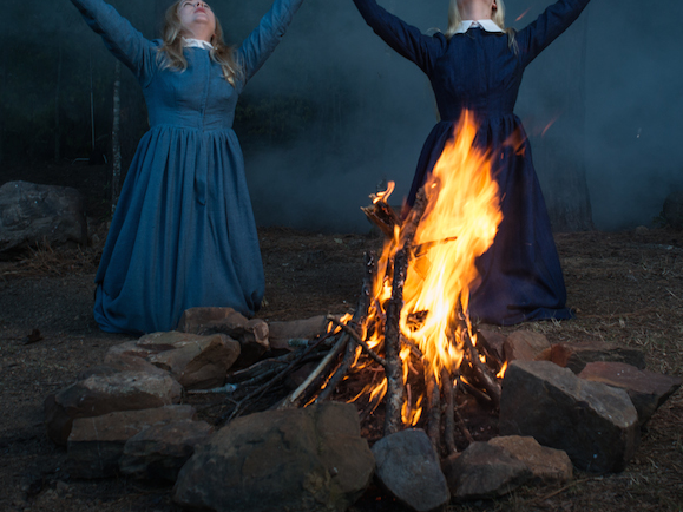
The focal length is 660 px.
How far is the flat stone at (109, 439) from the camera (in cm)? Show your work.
Edges: (69, 433), (194, 417)
True size ~ 32.1 cm
Apparent size = sqrt((194 - 69)**2 + (433 - 417)**2) = 126 px
Distance = focal length * true size / apparent size = 660 * 32.1 / 126 = 168.1 cm
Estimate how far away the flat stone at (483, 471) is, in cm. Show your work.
Edges: (444, 472), (532, 472)
True size ~ 20.6 cm
Apparent size = 532 - 444 = 88 px
Distance = focal length * true size / apparent size = 660 * 20.6 / 88 = 154.5 cm
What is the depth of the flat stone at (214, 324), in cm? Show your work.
Edges: (185, 310), (259, 358)
True size ~ 35.8 cm
Apparent size = sqrt((259 - 185)**2 + (358 - 310)**2) = 88 px
Distance = focal length * true size / apparent size = 660 * 35.8 / 88 = 268.5 cm
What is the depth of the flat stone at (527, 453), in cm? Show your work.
Edges: (490, 438), (573, 475)
True size ~ 22.3 cm
Apparent size = sqrt((573 - 490)**2 + (475 - 438)**2) = 91 px
Distance = focal length * true size / apparent size = 660 * 22.3 / 91 = 161.7 cm
